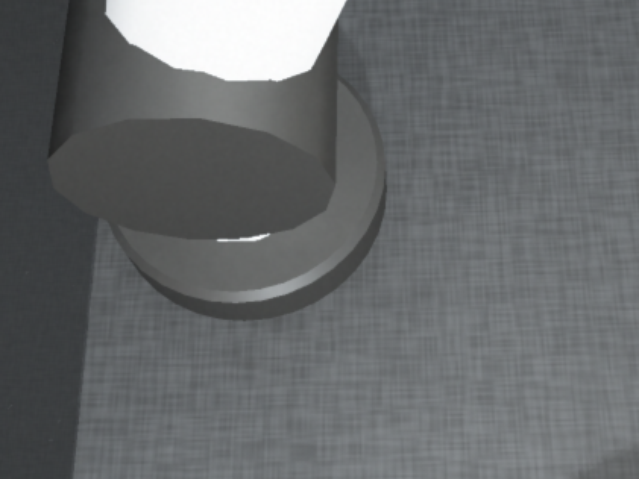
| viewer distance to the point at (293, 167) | 362 mm. |
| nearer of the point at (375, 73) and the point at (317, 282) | The point at (317, 282). |
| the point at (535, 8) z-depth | 548 mm. |
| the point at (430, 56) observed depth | 542 mm. |
